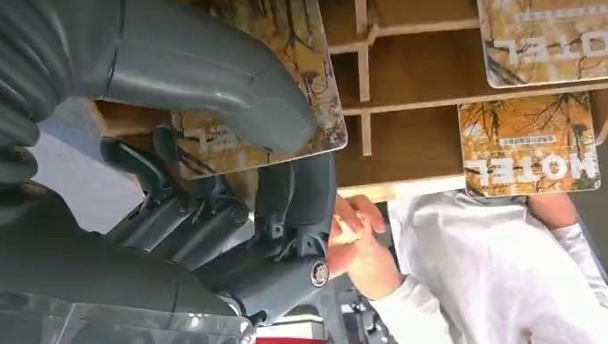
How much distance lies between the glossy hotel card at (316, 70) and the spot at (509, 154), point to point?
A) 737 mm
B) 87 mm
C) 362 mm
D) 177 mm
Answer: B)
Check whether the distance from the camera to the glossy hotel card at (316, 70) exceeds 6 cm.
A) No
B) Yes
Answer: B)
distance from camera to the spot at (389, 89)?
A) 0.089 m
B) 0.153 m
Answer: B)
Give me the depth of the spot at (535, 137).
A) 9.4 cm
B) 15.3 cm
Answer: B)
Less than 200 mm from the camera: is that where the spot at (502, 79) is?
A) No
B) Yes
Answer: B)
